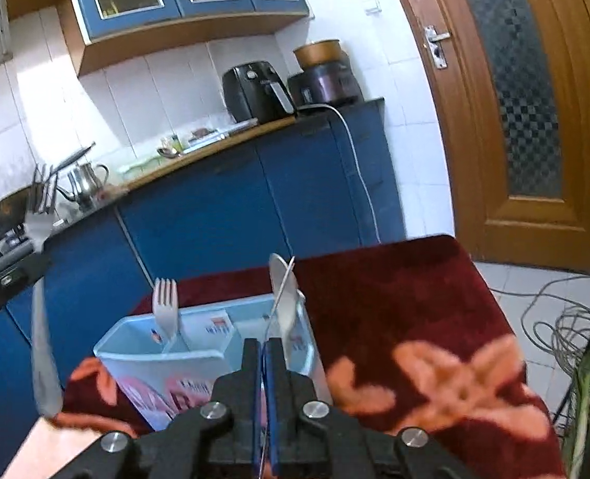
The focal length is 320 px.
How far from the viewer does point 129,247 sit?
0.740 m

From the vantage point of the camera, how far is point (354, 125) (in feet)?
4.247

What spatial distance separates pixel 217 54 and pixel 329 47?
21.26 inches

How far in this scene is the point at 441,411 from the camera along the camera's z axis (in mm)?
227

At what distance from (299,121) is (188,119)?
22.49 inches

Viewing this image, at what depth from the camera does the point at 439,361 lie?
0.858 feet

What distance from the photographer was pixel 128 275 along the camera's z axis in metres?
0.743

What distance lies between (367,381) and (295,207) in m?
0.878

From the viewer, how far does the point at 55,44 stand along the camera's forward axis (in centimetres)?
85.2

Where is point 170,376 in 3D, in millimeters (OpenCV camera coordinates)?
(-92, 102, 211)

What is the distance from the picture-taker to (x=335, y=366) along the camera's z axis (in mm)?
297

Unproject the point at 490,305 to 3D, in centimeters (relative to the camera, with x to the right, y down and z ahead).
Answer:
(21.7, 6.7, 30.0)

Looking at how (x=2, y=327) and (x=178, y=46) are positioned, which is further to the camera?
(x=178, y=46)

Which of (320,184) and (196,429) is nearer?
(196,429)

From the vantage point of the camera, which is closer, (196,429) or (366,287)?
(196,429)

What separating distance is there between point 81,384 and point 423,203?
155.6 centimetres

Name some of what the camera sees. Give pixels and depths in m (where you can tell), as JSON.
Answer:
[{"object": "fork", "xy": [167, 308], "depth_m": 0.265}, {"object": "thin metal utensil", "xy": [283, 282]}, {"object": "light blue divided holder", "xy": [174, 363], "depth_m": 0.203}, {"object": "red cloth", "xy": [415, 348], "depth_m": 0.286}, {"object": "wooden door", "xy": [514, 86]}]

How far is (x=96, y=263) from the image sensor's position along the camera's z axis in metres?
0.683
